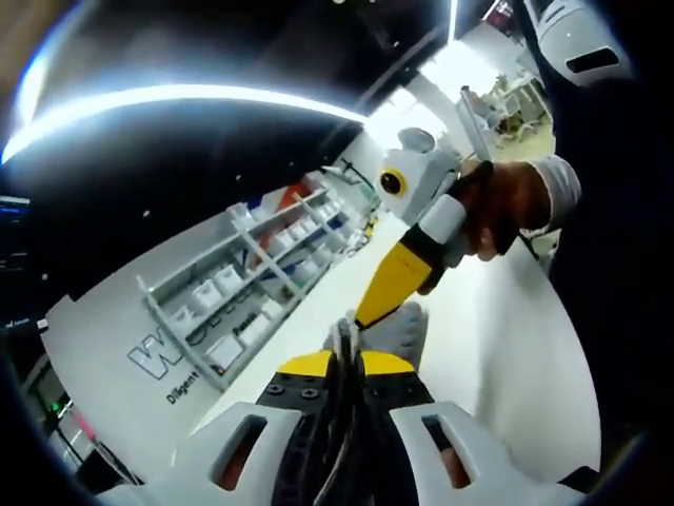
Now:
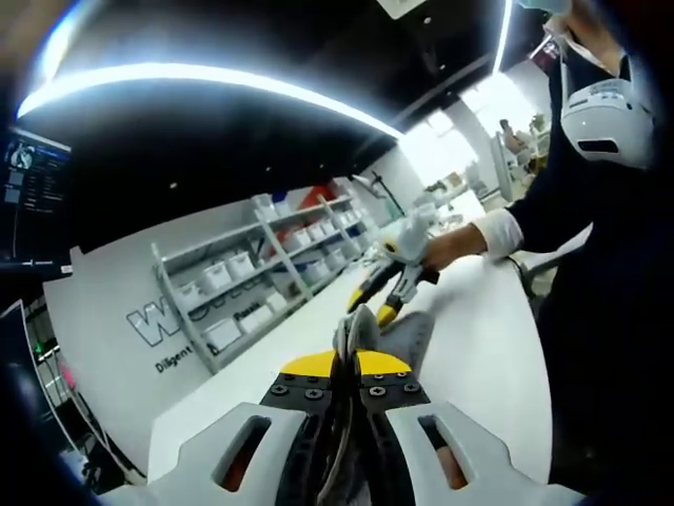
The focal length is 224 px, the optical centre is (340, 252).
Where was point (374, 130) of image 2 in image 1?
[338, 118]
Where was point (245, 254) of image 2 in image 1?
[231, 267]
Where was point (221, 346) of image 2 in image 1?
[225, 364]
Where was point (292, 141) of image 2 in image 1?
[257, 145]
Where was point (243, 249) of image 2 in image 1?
[228, 262]
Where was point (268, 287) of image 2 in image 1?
[260, 295]
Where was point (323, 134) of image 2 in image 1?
[287, 132]
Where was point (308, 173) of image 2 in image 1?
[278, 174]
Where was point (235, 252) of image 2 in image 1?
[220, 267]
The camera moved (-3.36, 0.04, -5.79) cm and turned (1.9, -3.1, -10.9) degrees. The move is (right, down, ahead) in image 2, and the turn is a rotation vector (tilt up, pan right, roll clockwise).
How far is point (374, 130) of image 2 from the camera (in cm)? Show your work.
Same point in image 1: (338, 118)
Lens distortion: too large to triangulate
Depth by eye: about 434.2 cm
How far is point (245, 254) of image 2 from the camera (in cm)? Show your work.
Same point in image 1: (231, 267)
Lens distortion: too large to triangulate
Depth by eye: about 243.8 cm
